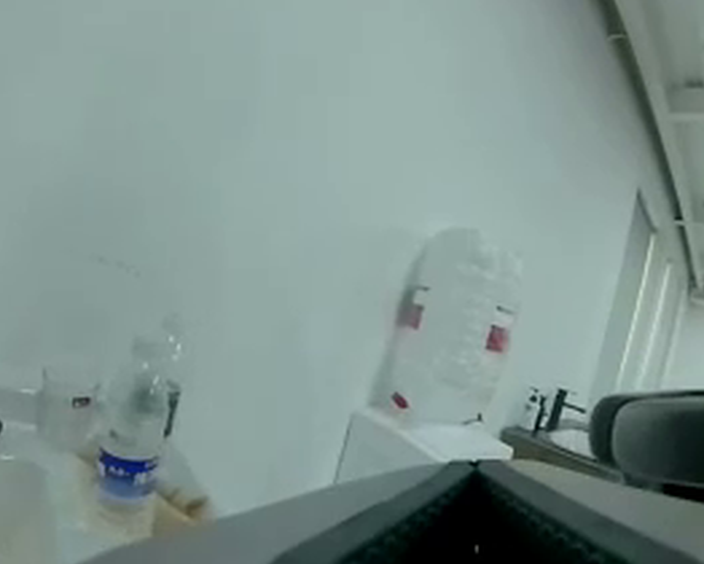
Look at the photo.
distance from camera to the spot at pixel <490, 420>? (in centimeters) 138.3 centimeters.
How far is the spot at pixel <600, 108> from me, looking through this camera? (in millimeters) 1665 millimeters.
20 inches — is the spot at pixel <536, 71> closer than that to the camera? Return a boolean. False
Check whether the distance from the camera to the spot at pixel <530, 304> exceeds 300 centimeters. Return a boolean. False
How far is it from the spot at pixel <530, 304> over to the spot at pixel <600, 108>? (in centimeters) 113.6 centimeters.
